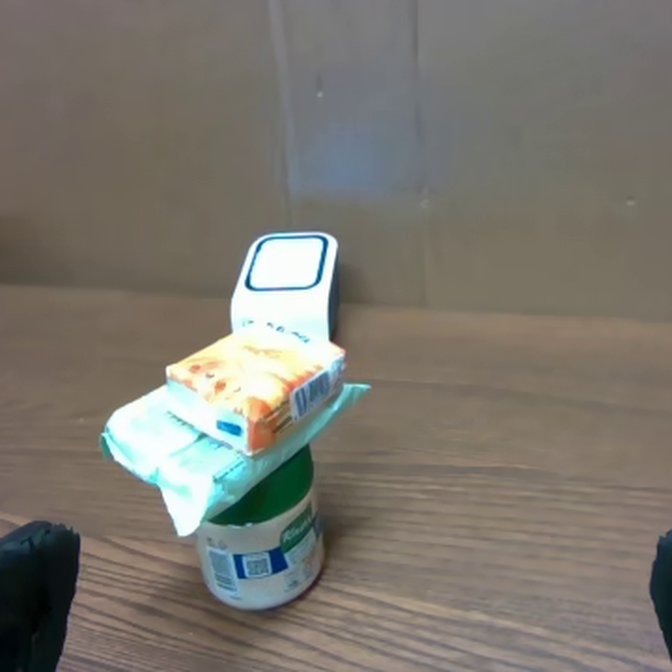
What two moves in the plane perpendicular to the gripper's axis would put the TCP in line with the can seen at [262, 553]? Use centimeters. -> 5.1 cm left, 14.8 cm down.
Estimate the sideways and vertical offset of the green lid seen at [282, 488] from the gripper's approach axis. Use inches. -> 1.6 in left, 4.6 in down.
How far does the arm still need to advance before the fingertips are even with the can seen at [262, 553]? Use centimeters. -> 15.0 cm.
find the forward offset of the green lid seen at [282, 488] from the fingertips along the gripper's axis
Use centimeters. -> 16.0 cm.
